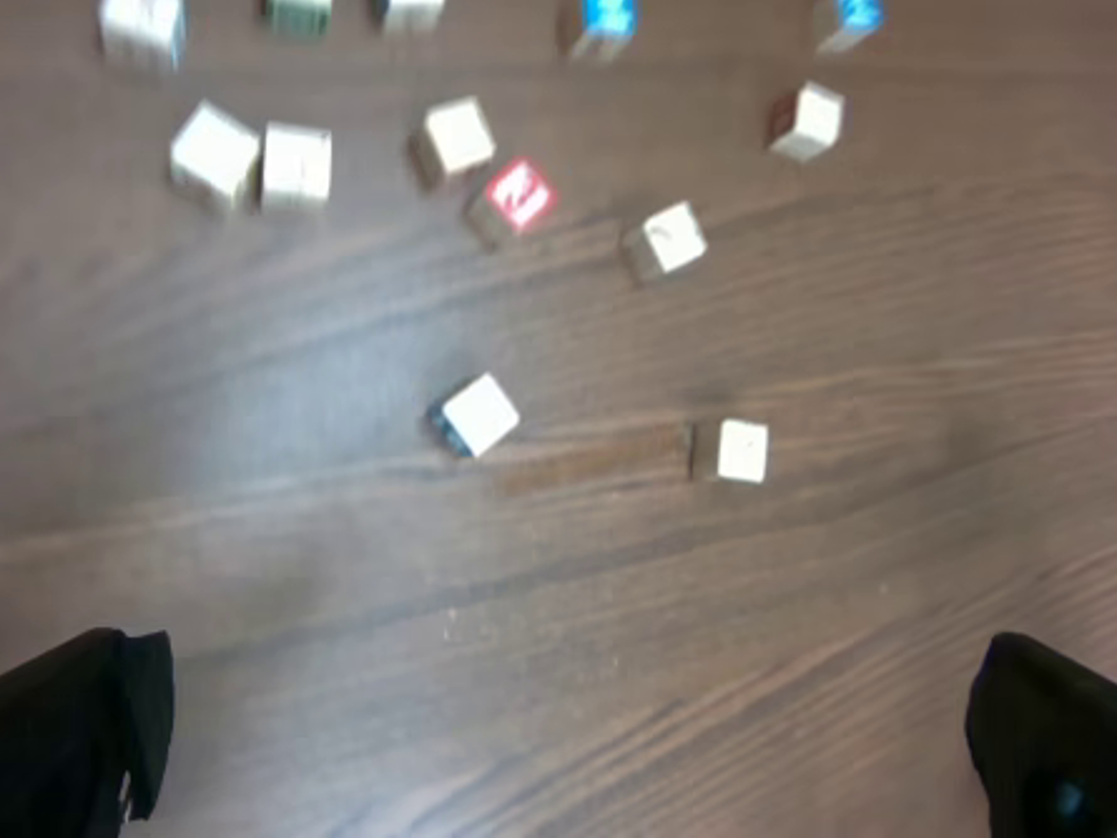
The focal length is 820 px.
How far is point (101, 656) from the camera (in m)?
0.091
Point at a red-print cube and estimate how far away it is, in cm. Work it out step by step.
Location: (513, 201)
Opposite edges: (482, 233), (541, 175)
Size in pixels = sqrt((541 - 482)^2 + (233 - 175)^2) = 83 px
Physical size ≈ 4.5 cm
Depth = focal length * physical size / size in pixels = 820 * 4.5 / 83 = 44.5 cm
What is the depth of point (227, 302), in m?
0.400
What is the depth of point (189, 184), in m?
0.390
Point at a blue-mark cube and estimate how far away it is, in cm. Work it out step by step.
Location: (852, 8)
Opposite edges: (817, 15), (882, 15)
Size in pixels = 882 - 817 = 65 px
Physical size ≈ 4.2 cm
Depth = focal length * physical size / size in pixels = 820 * 4.2 / 65 = 53.0 cm
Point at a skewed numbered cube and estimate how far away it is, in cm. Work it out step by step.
Location: (473, 415)
Opposite edges: (444, 439), (507, 397)
Size in pixels = sqrt((507 - 444)^2 + (439 - 397)^2) = 76 px
Physical size ≈ 3.8 cm
Depth = focal length * physical size / size in pixels = 820 * 3.8 / 76 = 41.0 cm
